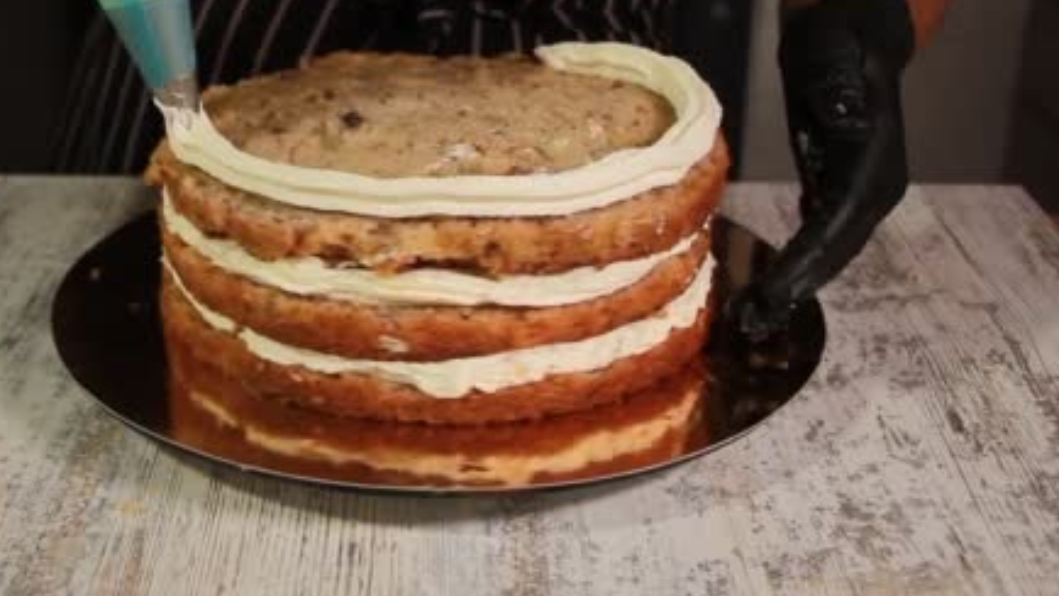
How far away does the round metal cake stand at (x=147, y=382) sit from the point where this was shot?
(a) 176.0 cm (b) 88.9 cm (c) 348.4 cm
b
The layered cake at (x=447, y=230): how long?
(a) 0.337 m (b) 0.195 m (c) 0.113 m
b
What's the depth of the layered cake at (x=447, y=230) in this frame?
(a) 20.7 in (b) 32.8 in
b
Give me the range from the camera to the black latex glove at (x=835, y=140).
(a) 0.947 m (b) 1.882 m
a
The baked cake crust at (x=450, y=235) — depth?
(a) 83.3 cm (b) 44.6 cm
a
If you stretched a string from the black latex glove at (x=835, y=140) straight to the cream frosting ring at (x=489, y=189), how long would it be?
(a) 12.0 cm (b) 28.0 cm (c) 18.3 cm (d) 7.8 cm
c
